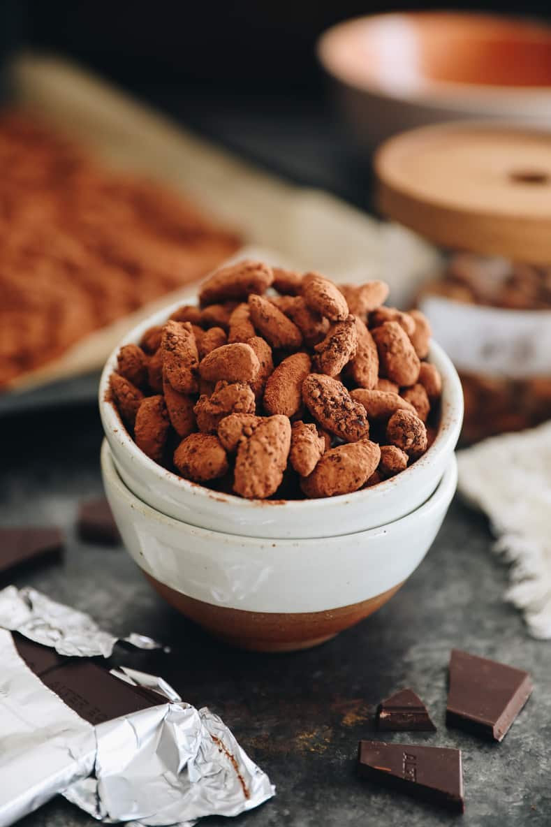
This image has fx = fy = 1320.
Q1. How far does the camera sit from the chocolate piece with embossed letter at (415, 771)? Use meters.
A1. About 0.419 m.

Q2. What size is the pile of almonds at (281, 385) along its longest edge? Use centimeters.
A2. I'd say 10.8 cm.

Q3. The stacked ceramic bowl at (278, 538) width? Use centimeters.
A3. It measures about 11.5 cm.

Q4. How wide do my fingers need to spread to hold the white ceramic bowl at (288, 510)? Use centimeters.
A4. Looks like 10.0 cm.

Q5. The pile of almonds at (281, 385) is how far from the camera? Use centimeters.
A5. About 42.6 cm.

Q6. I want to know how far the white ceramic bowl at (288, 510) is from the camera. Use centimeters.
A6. It's about 40.2 cm away.

